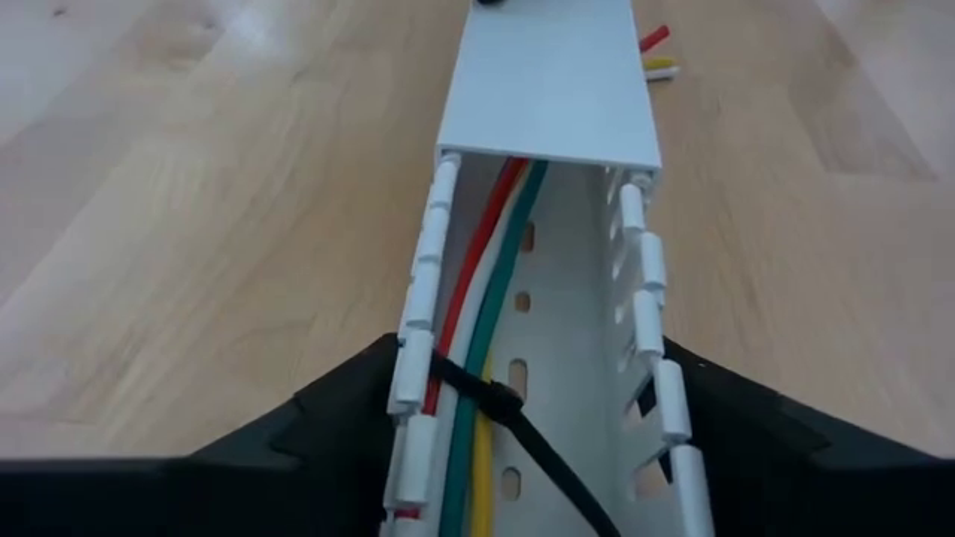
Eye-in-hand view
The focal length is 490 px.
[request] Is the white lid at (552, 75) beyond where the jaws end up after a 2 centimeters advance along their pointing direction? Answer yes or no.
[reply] yes
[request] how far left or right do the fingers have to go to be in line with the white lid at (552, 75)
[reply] right 0.8 centimeters
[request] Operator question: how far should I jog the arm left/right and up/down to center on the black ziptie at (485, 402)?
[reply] left 0.9 centimeters, then down 0.4 centimeters
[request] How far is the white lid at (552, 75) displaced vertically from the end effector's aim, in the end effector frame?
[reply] up 6.1 centimeters
